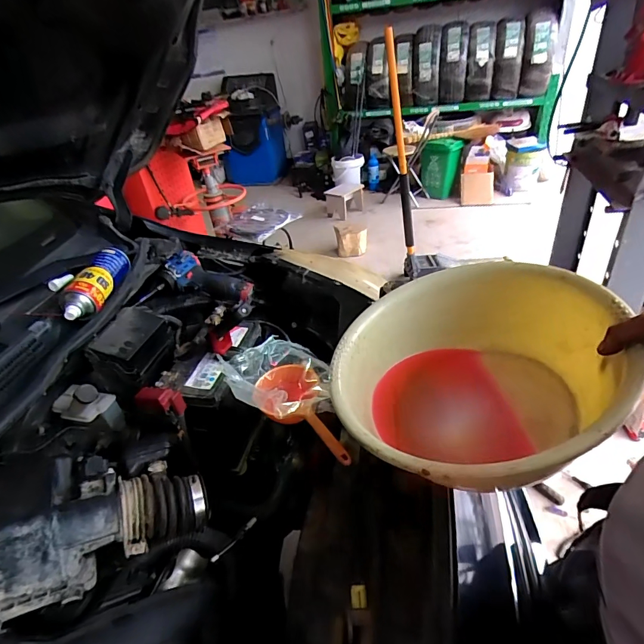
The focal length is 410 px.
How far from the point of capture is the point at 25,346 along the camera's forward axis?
648 mm

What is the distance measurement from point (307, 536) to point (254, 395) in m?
0.23

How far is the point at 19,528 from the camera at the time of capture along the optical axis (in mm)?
429

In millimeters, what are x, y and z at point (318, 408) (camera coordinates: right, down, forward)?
(-6, 130, 615)

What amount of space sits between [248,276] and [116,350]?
0.38 meters

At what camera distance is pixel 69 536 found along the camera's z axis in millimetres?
467

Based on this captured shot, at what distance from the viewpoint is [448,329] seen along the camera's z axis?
671 mm

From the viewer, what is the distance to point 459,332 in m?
0.67

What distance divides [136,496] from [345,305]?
0.55 m

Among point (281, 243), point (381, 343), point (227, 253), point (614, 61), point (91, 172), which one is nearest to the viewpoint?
point (381, 343)

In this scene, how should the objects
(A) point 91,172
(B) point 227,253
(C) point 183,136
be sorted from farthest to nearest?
(C) point 183,136 → (B) point 227,253 → (A) point 91,172

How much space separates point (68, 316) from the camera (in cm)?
69.2

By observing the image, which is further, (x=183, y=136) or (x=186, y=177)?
(x=186, y=177)

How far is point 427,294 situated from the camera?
66.2 centimetres

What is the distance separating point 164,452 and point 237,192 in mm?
2064

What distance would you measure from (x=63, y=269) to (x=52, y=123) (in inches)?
10.86

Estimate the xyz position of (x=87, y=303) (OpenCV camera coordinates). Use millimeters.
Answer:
(-404, -32, 703)

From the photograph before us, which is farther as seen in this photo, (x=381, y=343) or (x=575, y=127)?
(x=575, y=127)

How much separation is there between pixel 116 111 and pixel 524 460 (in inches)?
33.12

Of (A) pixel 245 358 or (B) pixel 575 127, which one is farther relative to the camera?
(B) pixel 575 127

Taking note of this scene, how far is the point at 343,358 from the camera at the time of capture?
600 mm

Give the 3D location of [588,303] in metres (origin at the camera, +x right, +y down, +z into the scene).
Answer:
(0.345, -0.024, 0.528)

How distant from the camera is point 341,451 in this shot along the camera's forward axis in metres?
0.56
